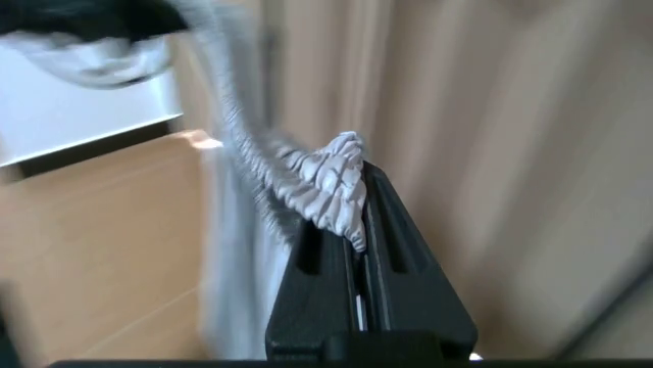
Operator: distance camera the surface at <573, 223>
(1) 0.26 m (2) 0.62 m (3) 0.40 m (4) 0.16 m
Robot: (2) 0.62 m
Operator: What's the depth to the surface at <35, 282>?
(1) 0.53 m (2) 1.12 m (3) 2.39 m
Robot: (2) 1.12 m
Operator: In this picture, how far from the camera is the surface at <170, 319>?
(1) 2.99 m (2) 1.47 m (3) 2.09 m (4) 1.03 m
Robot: (4) 1.03 m
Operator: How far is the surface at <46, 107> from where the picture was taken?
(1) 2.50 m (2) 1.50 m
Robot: (2) 1.50 m
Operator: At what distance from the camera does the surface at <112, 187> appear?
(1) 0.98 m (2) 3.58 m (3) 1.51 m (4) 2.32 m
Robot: (3) 1.51 m
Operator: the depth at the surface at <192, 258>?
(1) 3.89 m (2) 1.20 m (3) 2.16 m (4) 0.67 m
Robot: (2) 1.20 m
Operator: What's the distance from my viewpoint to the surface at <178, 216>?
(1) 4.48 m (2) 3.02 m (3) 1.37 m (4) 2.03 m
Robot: (3) 1.37 m
